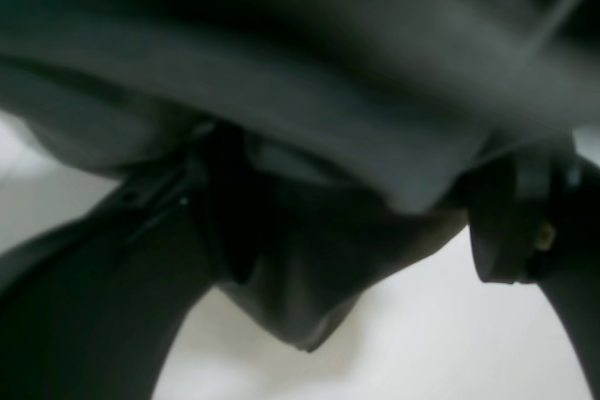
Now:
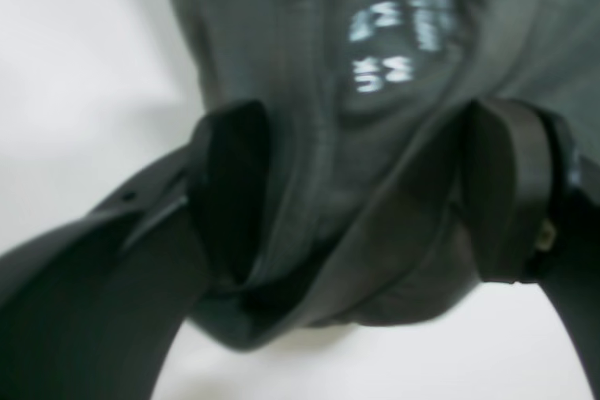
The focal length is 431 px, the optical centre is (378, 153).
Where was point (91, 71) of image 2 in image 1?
out of view
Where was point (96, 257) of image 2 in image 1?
on the gripper
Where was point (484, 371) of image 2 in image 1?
out of view
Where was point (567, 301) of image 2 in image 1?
on the gripper
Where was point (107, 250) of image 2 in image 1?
on the gripper
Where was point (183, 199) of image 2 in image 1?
on the gripper
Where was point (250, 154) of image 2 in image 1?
moved
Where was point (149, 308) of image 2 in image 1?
on the gripper
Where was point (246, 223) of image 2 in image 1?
on the gripper
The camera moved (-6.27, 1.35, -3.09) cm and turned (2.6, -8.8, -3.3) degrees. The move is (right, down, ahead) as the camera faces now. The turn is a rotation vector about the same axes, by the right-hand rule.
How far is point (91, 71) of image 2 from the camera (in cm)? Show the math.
In image 1: out of view, so can't triangulate
Depth ~ 14.0 cm
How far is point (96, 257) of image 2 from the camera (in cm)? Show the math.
In image 1: it moves with the camera, so can't triangulate
Depth ~ 6.3 cm
